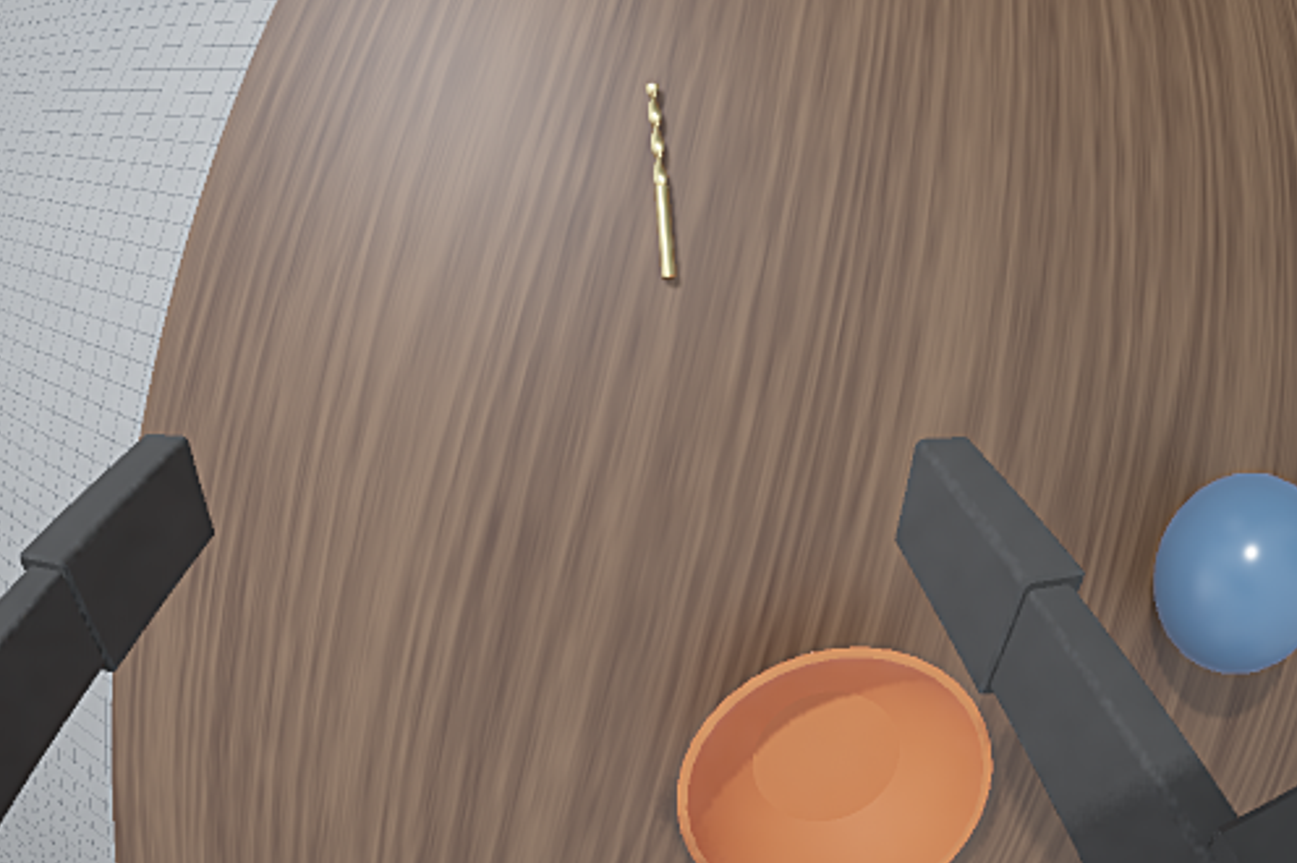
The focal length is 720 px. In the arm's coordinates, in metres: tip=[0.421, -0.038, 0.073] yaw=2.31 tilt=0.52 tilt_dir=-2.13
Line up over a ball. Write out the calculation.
Ball: at (1243, 574)
Going straight down, the gripper lands at: (642, 470)
Gap right in the picture ≈ 0.181 m
Gap up in the picture ≈ -0.038 m
Picture right, in the arm's axes = (cos(yaw), sin(yaw)) = (cos(2.31), sin(2.31)) = (-0.674, 0.739)
Picture up, in the arm's axes = (-sin(yaw), cos(yaw)) = (-0.739, -0.674)
Move = gap right × picture right + gap up × picture up = 0.181 × (-0.674, 0.739) + (-0.038) × (-0.739, -0.674) = (-0.094, 0.159) m
New position = tip + move = (0.421, -0.038) + (-0.094, 0.159) = (0.327, 0.121) m
Distance to move = √((-0.094)² + 0.159²) = 0.185 m
Already lined up (within 0.02 m)? 0.185 ≥ 0.02, so no
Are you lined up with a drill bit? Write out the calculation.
Drill bit: at (660, 189)
Going straight down, the gripper lands at: (642, 470)
Gap right in the picture ≈ 0.008 m
Gap up in the picture ≈ 0.093 m
Picture right, in the arm's axes = (cos(yaw), sin(yaw)) = (cos(2.31), sin(2.31)) = (-0.674, 0.739)
Picture up, in the arm's axes = (-sin(yaw), cos(yaw)) = (-0.739, -0.674)
Move = gap right × picture right + gap up × picture up = 0.008 × (-0.674, 0.739) + 0.093 × (-0.739, -0.674) = (-0.074, -0.057) m
New position = tip + move = (0.421, -0.038) + (-0.074, -0.057) = (0.347, -0.095) m
Distance to move = √((-0.074)² + (-0.057)²) = 0.093 m
Lined up (within 0.02 m)? 0.093 ≥ 0.02, so no
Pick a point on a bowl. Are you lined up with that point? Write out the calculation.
Bowl: at (835, 783)
Going straight down, the gripper lands at: (642, 470)
Gap right in the picture ≈ 0.065 m
Gap up in the picture ≈ -0.110 m
Picture right, in the arm's axes = (cos(yaw), sin(yaw)) = (cos(2.31), sin(2.31)) = (-0.674, 0.739)
Picture up, in the arm's axes = (-sin(yaw), cos(yaw)) = (-0.739, -0.674)
Move = gap right × picture right + gap up × picture up = 0.065 × (-0.674, 0.739) + (-0.110) × (-0.739, -0.674) = (0.037, 0.122) m
New position = tip + move = (0.421, -0.038) + (0.037, 0.122) = (0.458, 0.084) m
Distance to move = √(0.037² + 0.122²) = 0.127 m
Lined up (within 0.02 m)? 0.127 ≥ 0.02, so no
